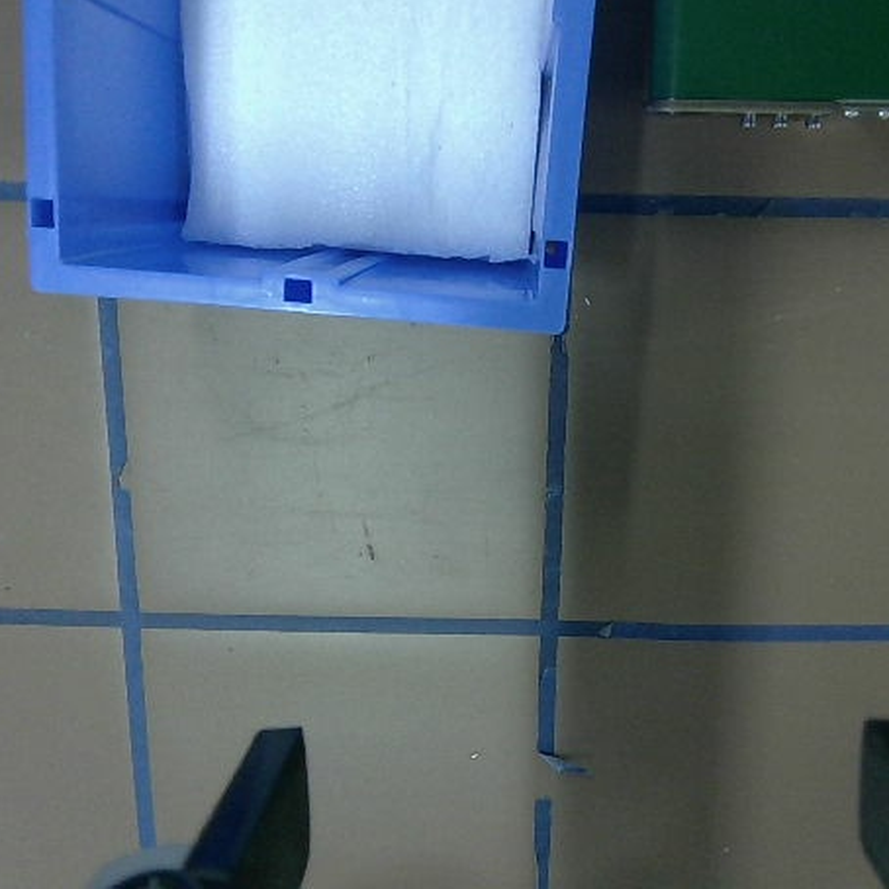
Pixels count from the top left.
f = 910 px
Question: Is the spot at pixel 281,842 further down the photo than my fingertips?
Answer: yes

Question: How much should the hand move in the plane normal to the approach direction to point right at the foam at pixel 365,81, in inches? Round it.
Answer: left by 3 and up by 7

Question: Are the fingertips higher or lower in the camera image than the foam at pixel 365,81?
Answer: lower

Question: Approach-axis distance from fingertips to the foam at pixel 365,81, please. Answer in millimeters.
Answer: 282

